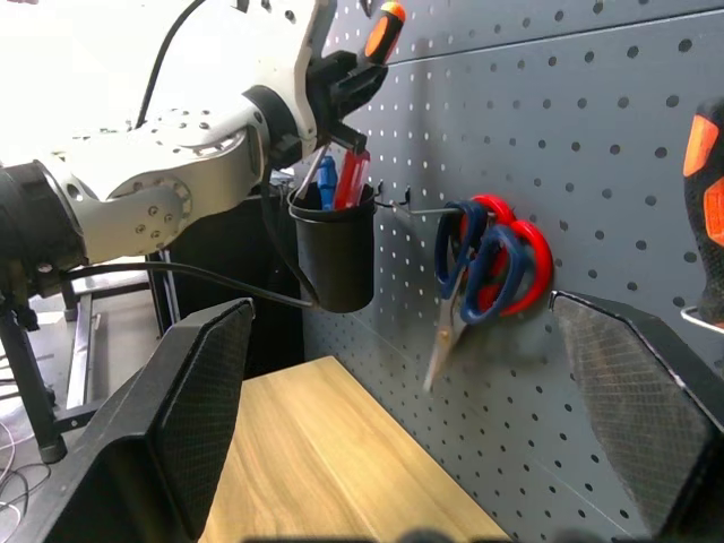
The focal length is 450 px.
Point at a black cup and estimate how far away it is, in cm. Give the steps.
Position in the image: (335, 240)
Endpoints: (299, 247), (374, 248)
Size in the image = √((374 − 299)² + (248 − 247)²) = 75 px
Actual size ≈ 7.1 cm
Depth = focal length × actual size / size in the image = 450 × 7.1 / 75 = 42.6 cm
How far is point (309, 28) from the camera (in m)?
0.277
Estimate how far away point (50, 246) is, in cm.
22.3
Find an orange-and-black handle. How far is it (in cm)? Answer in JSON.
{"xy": [380, 44], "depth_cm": 34.4}
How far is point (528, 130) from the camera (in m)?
0.289
